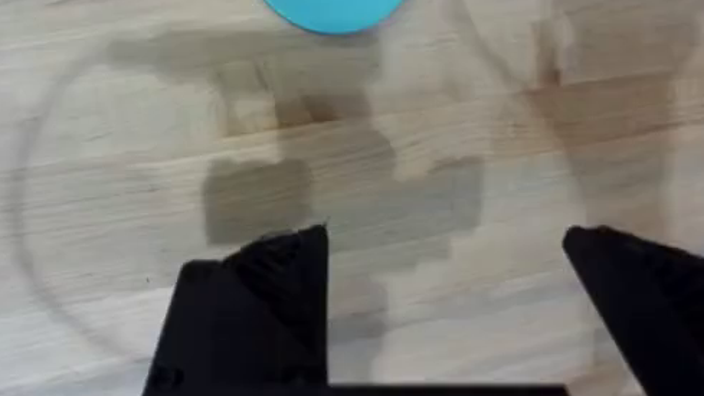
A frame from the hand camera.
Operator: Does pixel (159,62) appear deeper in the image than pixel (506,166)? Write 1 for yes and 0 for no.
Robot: 0
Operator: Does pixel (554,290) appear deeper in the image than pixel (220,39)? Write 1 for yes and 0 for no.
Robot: 1
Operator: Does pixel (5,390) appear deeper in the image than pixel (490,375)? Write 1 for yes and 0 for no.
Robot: 0
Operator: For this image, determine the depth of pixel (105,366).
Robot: About 343 mm
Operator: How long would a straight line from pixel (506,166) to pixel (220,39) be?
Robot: About 215 mm
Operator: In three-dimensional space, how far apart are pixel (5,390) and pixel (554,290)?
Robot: About 393 mm
